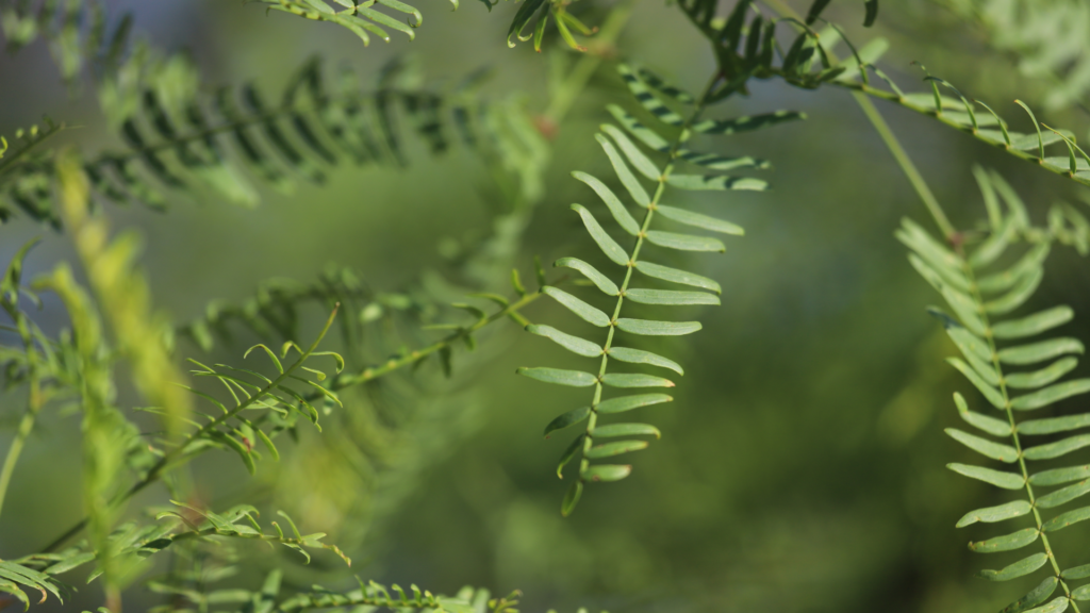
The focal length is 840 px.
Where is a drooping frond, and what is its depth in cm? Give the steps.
Position in the image: (642, 264)
Endpoints: (566, 513), (714, 81)
Apparent size = sqrt((714 - 566)**2 + (513 - 81)**2) = 457 px
Real size ~ 7.9 cm
Depth = focal length * real size / apparent size = 840 * 7.9 / 457 = 14.5 cm
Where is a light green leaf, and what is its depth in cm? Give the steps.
Position in the image: (716, 182)
Endpoints: (666, 180), (768, 184)
Apparent size = sqrt((768 - 666)**2 + (184 - 180)**2) = 102 px
Real size ~ 2.0 cm
Depth = focal length * real size / apparent size = 840 * 2.0 / 102 = 16.5 cm
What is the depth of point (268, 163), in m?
0.22
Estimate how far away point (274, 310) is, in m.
0.19
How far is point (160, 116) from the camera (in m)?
0.21
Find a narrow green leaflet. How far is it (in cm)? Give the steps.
Position in the image: (745, 122)
Endpoints: (692, 130), (805, 115)
Apparent size = sqrt((805 - 692)**2 + (130 - 115)**2) = 114 px
Real size ~ 2.2 cm
Depth = focal length * real size / apparent size = 840 * 2.2 / 114 = 16.2 cm
